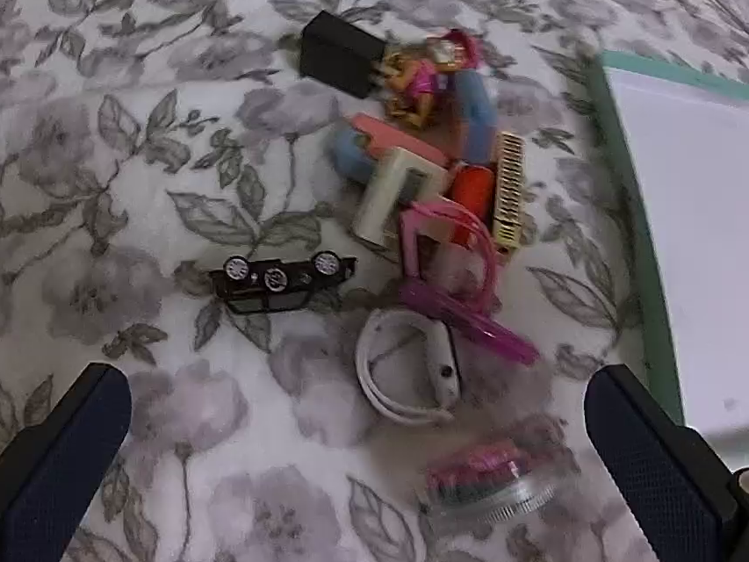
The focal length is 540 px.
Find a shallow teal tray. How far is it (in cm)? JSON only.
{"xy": [637, 226], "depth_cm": 29.5}
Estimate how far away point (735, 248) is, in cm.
31.3
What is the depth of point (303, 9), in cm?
40.0
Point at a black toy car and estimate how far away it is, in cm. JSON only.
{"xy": [282, 283], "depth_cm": 25.3}
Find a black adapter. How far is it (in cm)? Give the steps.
Location: (339, 54)
Edge pixels: (328, 86), (353, 25)
Size in pixels = sqrt((353 - 328)^2 + (86 - 25)^2) = 66 px
Physical size ≈ 4.4 cm
Depth = focal length * physical size / size in pixels = 540 * 4.4 / 66 = 36.0 cm
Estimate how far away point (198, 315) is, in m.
0.269
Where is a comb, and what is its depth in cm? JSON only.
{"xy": [510, 190], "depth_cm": 30.1}
